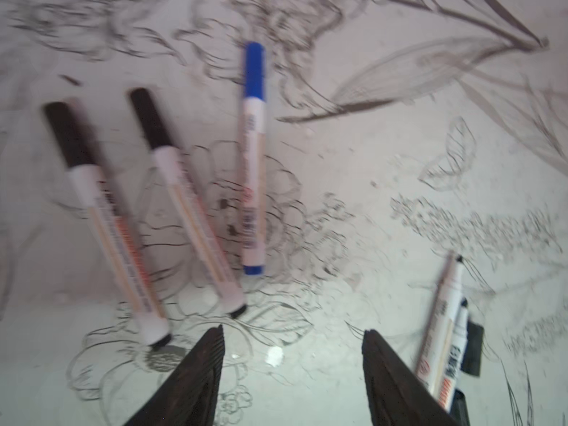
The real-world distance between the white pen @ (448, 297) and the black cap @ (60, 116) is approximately 11 inches.
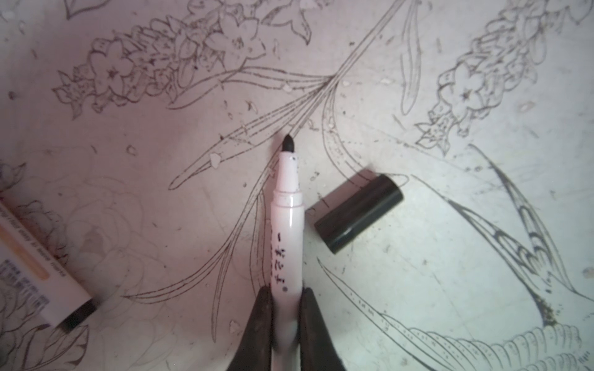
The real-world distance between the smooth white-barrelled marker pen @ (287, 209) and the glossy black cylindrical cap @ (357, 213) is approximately 1 inch.
